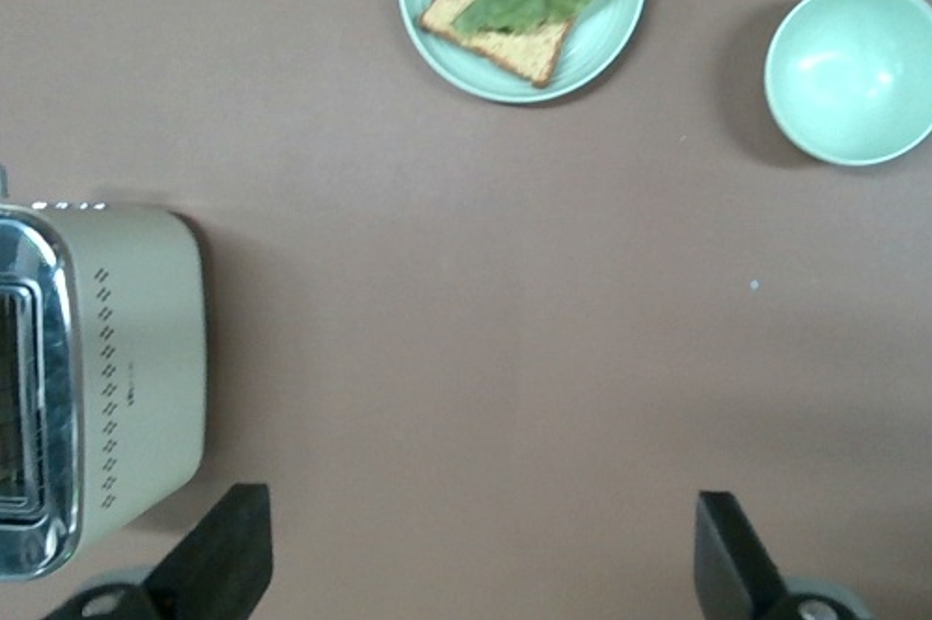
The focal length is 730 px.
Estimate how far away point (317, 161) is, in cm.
62.0
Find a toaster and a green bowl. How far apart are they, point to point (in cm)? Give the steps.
Toaster: pixel (66, 306), depth: about 46.4 cm
Green bowl: pixel (862, 58), depth: about 57.1 cm
Offset across the image: about 59.5 cm
Depth offset = 57.1 - 46.4 = 10.7 cm
Distance = sqrt(offset across the image^2 + depth offset^2) = sqrt(59.5^2 + 10.7^2) = 60.5 cm
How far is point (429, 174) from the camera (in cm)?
61.3
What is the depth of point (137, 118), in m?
0.630
